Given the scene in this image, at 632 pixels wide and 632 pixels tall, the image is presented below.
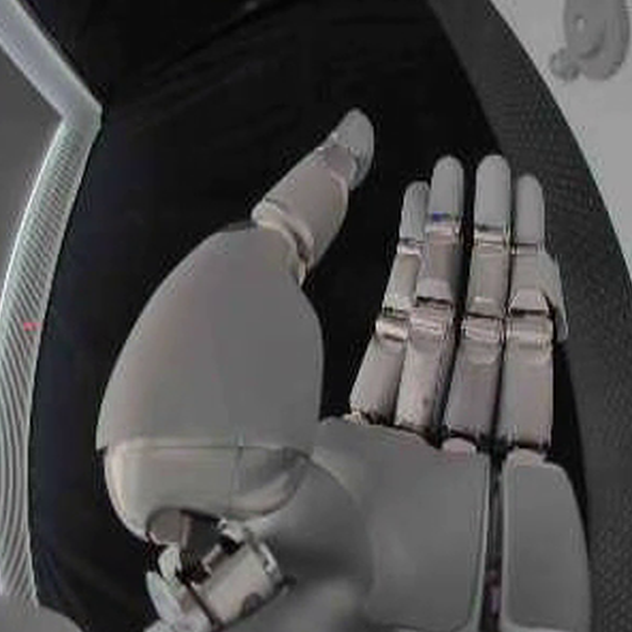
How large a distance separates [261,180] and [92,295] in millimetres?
761

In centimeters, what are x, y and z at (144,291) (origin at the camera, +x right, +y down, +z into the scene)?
(-54.0, -4.5, 82.5)

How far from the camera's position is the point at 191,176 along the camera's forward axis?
85.6 centimetres

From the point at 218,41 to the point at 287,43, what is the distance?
417 mm

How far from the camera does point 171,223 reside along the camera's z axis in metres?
0.84

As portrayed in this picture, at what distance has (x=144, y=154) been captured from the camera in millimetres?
984

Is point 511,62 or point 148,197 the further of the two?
point 148,197

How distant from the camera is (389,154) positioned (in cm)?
64.9

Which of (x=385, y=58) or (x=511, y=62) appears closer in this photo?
(x=511, y=62)

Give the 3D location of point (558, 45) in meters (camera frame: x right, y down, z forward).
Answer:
(0.206, -0.174, 0.142)

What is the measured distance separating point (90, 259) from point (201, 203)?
0.60 m

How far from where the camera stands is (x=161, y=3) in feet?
2.75

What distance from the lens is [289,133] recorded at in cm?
76.3

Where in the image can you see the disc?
[592,18]

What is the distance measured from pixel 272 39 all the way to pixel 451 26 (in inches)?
30.94

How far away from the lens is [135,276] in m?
0.85

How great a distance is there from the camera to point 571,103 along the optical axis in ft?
0.50

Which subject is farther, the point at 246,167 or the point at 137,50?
the point at 137,50
